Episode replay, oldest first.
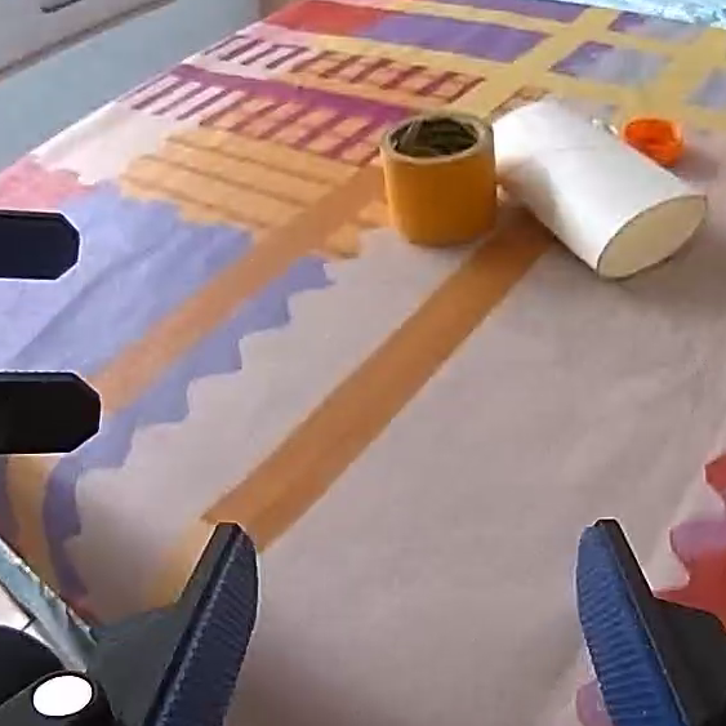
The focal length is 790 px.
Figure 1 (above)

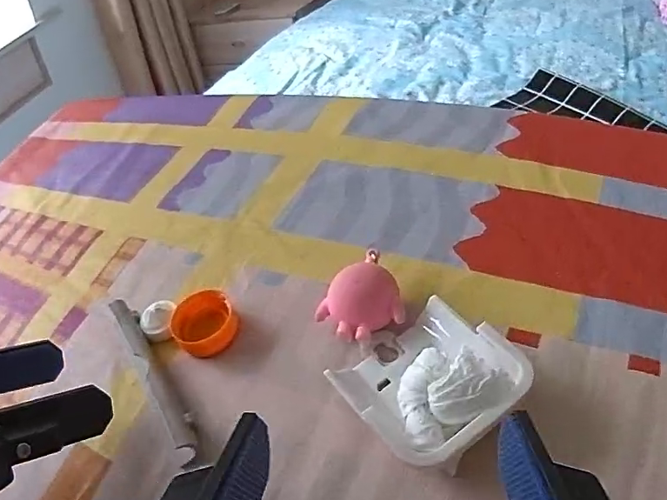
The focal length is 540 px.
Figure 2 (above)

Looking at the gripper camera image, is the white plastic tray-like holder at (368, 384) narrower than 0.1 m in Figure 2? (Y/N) Y
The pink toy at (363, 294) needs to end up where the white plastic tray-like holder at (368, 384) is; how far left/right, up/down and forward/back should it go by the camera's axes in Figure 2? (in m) Right: 0.002 m / down: 0.034 m / back: 0.008 m
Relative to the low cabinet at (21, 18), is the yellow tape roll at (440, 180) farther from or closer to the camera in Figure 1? Closer
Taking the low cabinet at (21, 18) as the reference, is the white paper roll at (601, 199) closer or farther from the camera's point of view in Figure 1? Closer
